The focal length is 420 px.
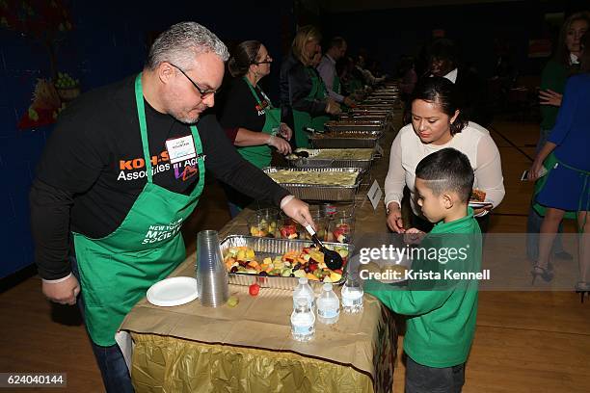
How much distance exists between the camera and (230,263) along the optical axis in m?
1.66

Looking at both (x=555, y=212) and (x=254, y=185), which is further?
(x=555, y=212)

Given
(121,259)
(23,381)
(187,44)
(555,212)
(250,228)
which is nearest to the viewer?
(187,44)

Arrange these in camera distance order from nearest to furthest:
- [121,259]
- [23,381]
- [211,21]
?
[121,259], [23,381], [211,21]

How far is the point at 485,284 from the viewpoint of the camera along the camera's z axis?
3.28 meters

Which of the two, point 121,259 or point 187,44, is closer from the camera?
point 187,44

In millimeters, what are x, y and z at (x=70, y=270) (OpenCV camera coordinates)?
(-824, 271, 1561)

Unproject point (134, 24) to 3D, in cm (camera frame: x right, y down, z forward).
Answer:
(-175, -188, 463)

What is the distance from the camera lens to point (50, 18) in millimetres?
3564

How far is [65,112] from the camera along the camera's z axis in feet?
4.85

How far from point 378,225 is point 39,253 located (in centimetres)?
147

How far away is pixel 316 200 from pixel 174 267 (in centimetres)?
96

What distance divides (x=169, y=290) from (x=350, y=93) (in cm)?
628

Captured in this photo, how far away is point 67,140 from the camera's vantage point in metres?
1.40

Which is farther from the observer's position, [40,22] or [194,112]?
[40,22]

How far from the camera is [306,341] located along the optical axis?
50.6 inches

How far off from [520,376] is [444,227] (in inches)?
56.3

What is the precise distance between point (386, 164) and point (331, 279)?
6.44ft

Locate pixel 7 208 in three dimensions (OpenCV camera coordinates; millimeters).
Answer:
(-2314, 97, 3412)

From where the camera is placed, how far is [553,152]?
9.34 ft

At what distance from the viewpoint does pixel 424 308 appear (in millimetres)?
1379

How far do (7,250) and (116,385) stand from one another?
224 centimetres

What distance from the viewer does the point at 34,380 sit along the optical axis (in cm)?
249
